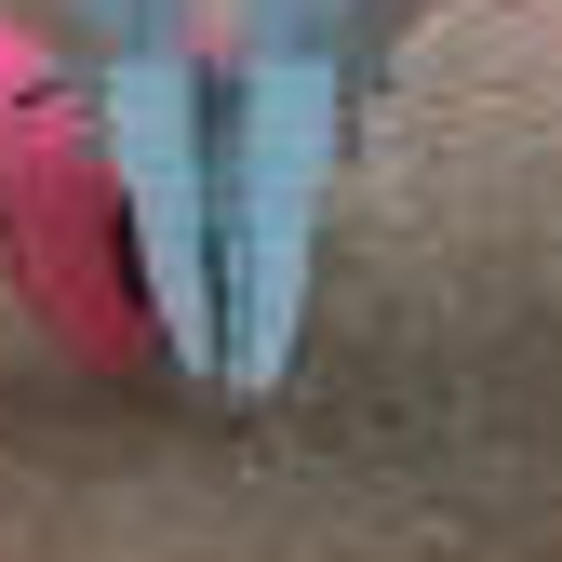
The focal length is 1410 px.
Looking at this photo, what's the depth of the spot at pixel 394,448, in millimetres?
That's 190 mm.
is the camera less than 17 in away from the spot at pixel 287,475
Yes
